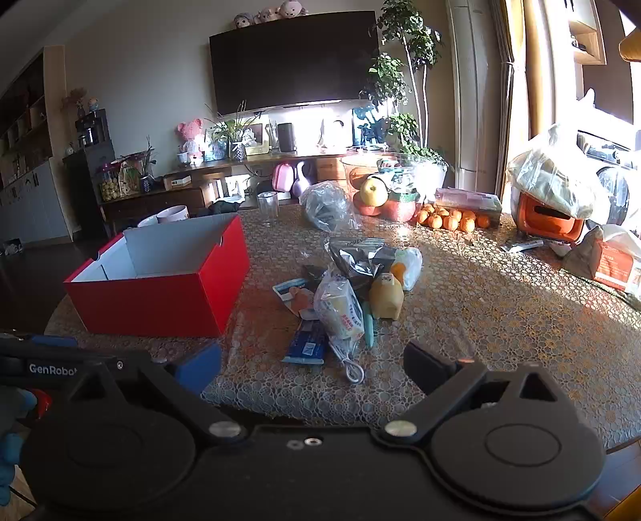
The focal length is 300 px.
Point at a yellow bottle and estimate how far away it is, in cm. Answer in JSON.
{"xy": [387, 297], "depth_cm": 39.3}
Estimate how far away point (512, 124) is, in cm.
120.4
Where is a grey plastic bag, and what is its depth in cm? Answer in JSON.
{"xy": [327, 206], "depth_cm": 67.0}
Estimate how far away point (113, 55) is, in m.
1.729
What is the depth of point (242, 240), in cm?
54.1
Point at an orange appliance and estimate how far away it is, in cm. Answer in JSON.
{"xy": [549, 221], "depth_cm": 52.8}
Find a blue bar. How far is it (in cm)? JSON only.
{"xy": [307, 347], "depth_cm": 35.9}
